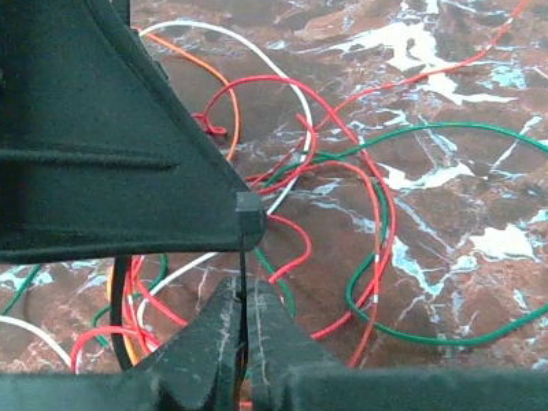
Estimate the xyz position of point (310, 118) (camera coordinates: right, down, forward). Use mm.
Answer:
(17, -42, 266)

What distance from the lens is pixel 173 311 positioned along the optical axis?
215 mm

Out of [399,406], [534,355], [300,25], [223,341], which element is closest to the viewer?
[399,406]

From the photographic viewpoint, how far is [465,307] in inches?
7.70

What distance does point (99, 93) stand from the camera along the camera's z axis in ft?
0.387

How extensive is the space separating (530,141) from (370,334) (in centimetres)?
11.3

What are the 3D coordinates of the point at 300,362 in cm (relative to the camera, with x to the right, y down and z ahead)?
(0.4, 2.5, 8.5)

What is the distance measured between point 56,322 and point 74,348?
20mm

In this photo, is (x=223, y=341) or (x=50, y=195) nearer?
(x=223, y=341)

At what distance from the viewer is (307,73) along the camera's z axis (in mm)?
287

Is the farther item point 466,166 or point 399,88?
point 399,88

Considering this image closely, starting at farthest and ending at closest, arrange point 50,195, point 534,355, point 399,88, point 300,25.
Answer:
point 300,25 > point 399,88 > point 534,355 > point 50,195

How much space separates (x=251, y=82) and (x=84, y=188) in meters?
0.181

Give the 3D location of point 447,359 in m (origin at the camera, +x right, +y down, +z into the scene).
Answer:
(0.060, 0.053, 0.186)

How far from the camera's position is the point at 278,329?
0.102 meters

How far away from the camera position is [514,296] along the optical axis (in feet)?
0.640

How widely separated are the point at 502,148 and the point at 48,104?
0.190m

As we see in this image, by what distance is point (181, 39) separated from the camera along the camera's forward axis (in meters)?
0.326

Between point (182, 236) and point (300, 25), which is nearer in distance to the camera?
point (182, 236)

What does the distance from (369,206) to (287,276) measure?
0.047 m

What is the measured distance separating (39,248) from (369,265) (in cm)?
13.2

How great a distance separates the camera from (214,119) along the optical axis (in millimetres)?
278

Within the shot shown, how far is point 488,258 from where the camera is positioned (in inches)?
8.10
